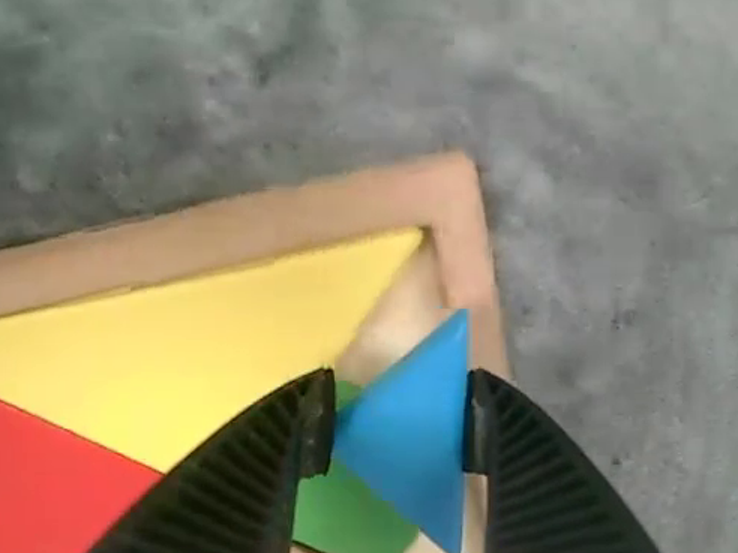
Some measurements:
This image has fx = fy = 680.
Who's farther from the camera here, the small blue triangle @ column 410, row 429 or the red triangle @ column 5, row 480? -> The red triangle
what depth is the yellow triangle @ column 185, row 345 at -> 0.139 m
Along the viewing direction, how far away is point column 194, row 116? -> 0.127 m
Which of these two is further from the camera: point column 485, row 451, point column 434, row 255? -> Point column 434, row 255
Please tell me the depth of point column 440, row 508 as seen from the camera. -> 0.125 m
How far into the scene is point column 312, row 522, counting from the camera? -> 0.153 m
